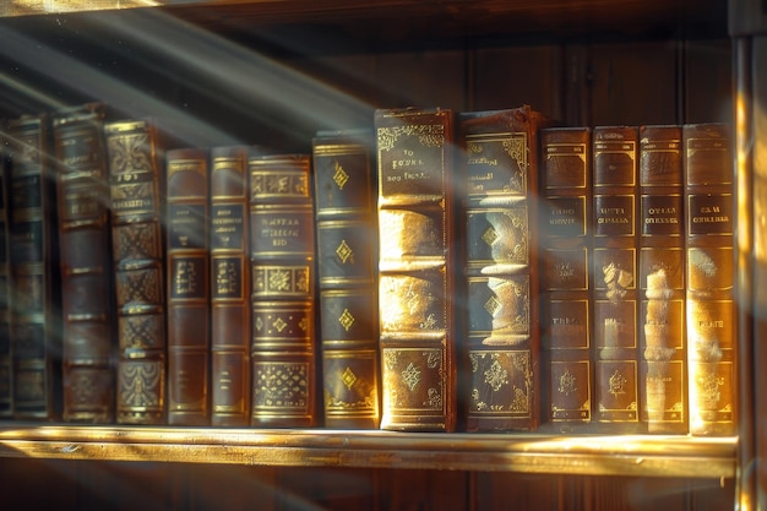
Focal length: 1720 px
If I'm looking through this camera, how far away is the dark brown leather book located at (417,267) in meters? Just the number.

1.29

If I'm looking through this camera, how far away is the book spine located at (501,268) in meters? Just the number.

1.28

Compute the real length of the book spine located at (501,268). (Unit: meters) Just the number.

0.23

Not the length, the width: how wide is the dark brown leather book located at (417,267) in meters? Just the number.

0.06

Please estimate the real-world length of the dark brown leather book located at (417,267), taking its longest visible dimension. (Unit: meters) Just the number.

0.24

the book spine located at (501,268) how wide
(Unit: meters) Just the number.

0.05

